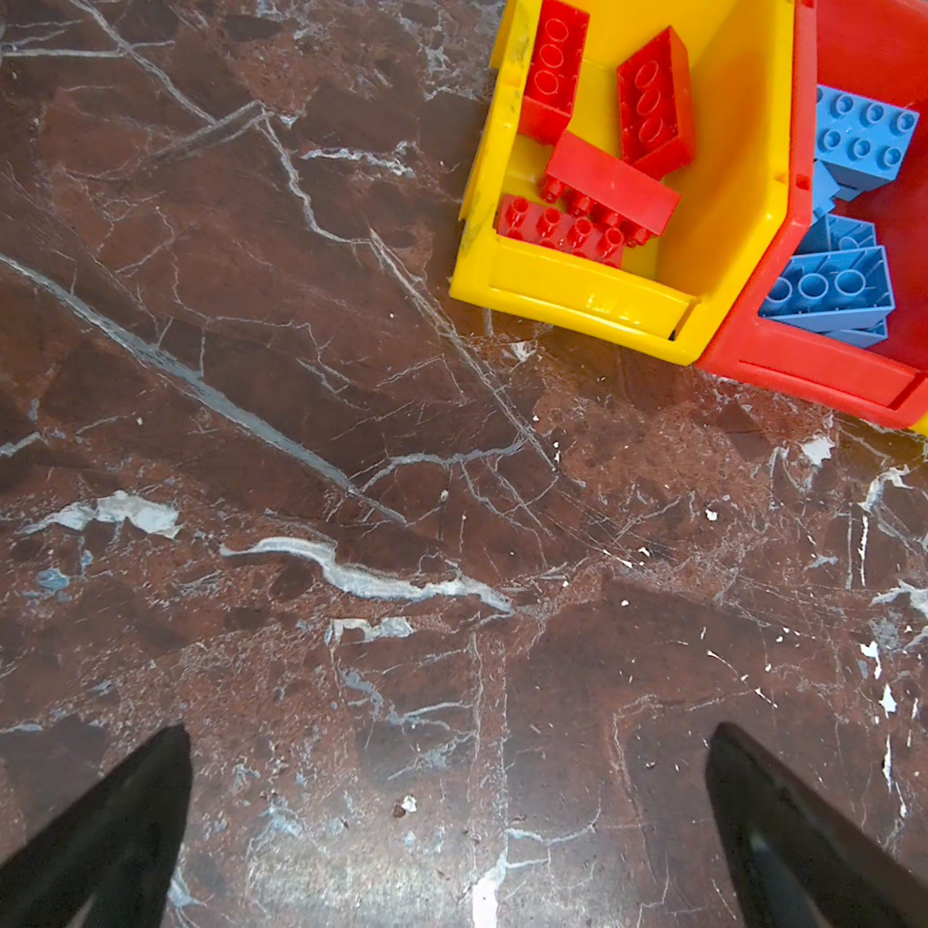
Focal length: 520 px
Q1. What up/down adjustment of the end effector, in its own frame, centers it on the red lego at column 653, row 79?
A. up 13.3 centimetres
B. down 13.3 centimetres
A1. A.

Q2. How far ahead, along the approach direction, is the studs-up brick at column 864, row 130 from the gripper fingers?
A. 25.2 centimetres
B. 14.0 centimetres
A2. A.

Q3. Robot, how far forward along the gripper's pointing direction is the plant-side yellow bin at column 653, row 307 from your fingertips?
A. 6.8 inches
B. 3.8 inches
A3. A.

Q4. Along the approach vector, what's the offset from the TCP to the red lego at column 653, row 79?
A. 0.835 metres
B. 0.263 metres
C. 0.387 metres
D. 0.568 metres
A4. B.

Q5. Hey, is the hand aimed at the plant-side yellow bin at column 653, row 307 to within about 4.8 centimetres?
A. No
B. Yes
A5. A.

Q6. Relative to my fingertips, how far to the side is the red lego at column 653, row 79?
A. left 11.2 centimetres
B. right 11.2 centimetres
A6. B.

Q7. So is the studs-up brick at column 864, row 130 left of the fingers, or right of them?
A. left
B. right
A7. B.

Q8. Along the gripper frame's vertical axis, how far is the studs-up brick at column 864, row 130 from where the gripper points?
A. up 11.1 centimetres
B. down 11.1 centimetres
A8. A.

